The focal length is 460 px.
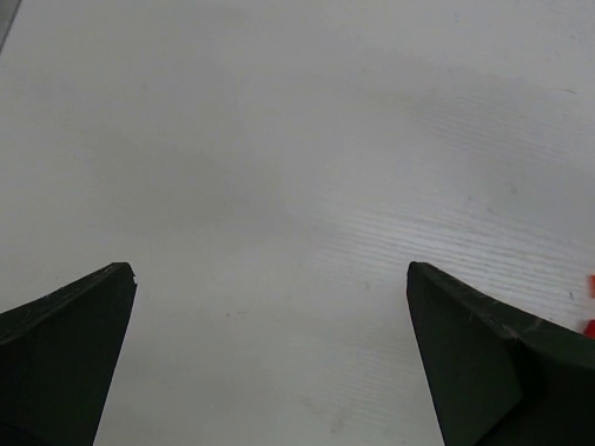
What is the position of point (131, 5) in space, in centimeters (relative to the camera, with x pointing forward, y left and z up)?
(32.3, 11.9, 15.6)

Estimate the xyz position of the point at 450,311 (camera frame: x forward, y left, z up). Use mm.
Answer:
(112, -37, -21)

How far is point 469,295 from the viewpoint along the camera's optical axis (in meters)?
0.110

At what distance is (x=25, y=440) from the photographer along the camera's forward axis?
0.089 m

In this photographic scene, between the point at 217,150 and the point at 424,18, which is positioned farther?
the point at 424,18

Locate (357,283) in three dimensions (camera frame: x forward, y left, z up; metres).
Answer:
(0.300, -0.039, -0.039)

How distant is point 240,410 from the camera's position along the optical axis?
11.05 inches

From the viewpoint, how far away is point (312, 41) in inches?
12.94

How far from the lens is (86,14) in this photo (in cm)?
32.0

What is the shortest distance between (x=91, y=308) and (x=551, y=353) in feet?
0.344

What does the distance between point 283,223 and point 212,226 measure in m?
0.046

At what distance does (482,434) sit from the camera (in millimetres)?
95

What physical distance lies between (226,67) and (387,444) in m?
0.269

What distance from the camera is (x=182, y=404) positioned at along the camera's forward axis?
10.96 inches

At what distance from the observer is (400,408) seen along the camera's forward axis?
288mm

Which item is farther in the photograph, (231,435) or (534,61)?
(534,61)

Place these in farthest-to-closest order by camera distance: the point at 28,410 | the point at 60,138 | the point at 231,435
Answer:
the point at 60,138
the point at 231,435
the point at 28,410

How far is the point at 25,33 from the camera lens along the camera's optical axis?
12.35 inches

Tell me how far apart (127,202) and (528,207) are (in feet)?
0.886

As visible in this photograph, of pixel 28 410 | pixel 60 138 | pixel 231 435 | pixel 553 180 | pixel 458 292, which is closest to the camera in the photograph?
pixel 28 410

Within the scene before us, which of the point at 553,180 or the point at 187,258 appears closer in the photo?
the point at 187,258

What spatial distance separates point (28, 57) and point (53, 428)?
29.7cm

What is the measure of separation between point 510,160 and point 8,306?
34.5cm
